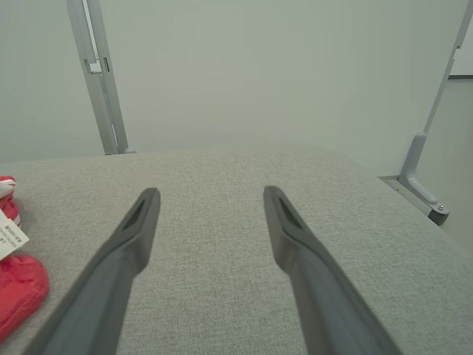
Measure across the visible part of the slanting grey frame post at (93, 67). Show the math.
True span ≈ 7.5 cm
Edge pixels: (83, 70), (111, 64)
Span in pixels = √((111 - 83)² + (70 - 64)²) = 29 px
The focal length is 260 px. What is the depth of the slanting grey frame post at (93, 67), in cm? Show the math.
Depth = focal length × true span / span in pixels = 260 × 7.5 / 29 = 67.2 cm
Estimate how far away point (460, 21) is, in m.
0.677
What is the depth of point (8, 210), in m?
0.272
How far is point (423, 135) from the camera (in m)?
0.844
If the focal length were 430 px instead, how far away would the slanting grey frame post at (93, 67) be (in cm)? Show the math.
Depth = focal length × true span / span in pixels = 430 × 7.5 / 29 = 111.2 cm
